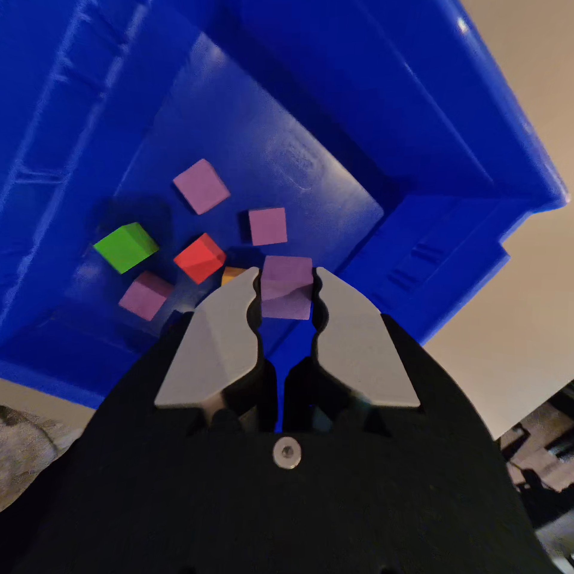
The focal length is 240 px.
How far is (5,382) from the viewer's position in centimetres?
22.1

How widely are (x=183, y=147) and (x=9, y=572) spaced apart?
593mm

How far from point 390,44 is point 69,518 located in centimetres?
17.9

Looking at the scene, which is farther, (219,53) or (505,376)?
(505,376)

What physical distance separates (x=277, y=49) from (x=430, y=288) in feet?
0.575

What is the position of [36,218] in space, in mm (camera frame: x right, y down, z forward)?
(-133, -36, 128)

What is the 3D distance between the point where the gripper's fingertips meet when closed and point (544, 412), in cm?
237.6

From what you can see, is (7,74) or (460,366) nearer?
(7,74)

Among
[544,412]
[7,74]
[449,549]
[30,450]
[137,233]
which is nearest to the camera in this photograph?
[449,549]

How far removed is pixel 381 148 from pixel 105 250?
205 mm

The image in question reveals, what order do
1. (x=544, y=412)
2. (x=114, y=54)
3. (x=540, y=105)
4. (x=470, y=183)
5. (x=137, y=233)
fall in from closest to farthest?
(x=114, y=54), (x=470, y=183), (x=137, y=233), (x=540, y=105), (x=544, y=412)

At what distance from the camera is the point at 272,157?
0.181 metres

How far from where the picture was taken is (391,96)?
0.416 feet

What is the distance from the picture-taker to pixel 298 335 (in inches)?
8.93

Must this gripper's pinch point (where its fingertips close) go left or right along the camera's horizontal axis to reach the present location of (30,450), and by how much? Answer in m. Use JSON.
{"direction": "left", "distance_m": 0.407}

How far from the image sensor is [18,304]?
0.509ft

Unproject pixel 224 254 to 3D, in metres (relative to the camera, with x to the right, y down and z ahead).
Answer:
(-0.051, -0.026, 0.197)

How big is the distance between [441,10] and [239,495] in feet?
0.499

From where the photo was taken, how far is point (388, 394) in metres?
0.066

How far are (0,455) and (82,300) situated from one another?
0.363 meters

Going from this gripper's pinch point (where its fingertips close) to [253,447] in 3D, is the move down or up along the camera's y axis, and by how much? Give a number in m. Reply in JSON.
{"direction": "down", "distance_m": 0.042}

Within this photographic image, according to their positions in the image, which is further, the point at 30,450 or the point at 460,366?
the point at 30,450

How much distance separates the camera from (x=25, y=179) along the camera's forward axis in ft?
0.352

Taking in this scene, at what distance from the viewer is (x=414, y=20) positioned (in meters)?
0.090

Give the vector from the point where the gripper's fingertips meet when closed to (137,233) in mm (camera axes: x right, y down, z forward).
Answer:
(-107, -30, 28)

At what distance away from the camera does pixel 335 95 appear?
153 millimetres

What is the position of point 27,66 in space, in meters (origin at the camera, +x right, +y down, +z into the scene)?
(-0.090, -0.077, 0.084)
